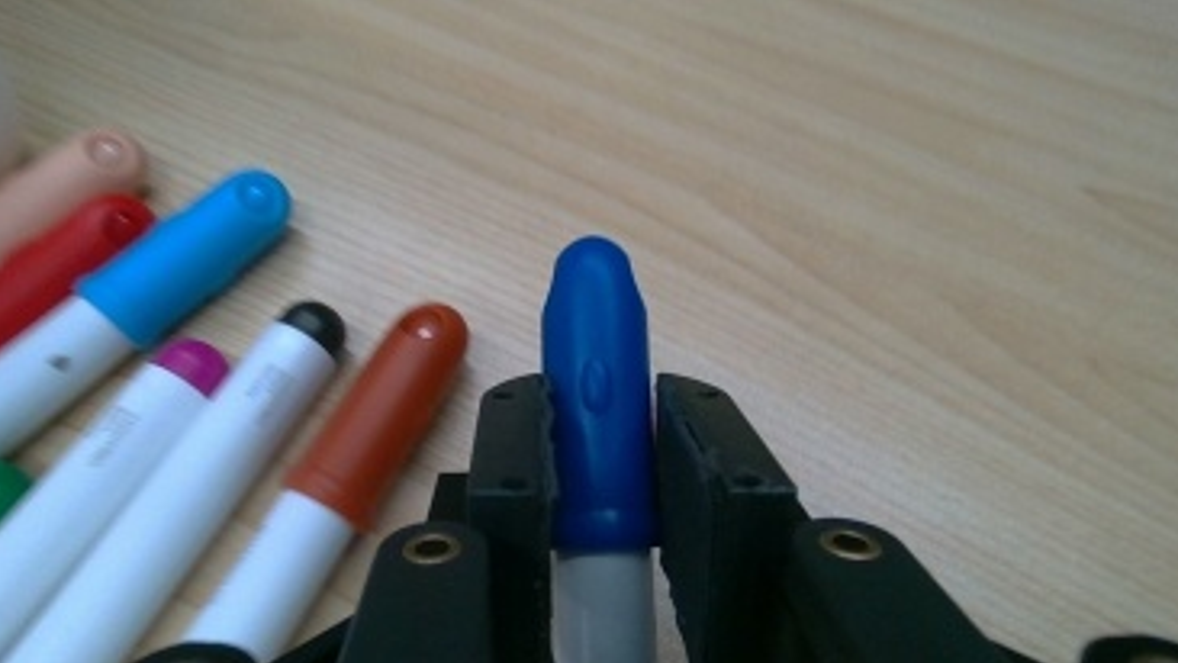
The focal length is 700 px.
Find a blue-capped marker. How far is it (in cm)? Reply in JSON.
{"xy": [191, 255], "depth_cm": 14.3}
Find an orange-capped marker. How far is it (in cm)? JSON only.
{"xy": [342, 474], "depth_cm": 12.2}
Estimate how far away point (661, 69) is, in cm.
19.8
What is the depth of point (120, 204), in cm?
14.7
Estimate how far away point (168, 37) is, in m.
0.196
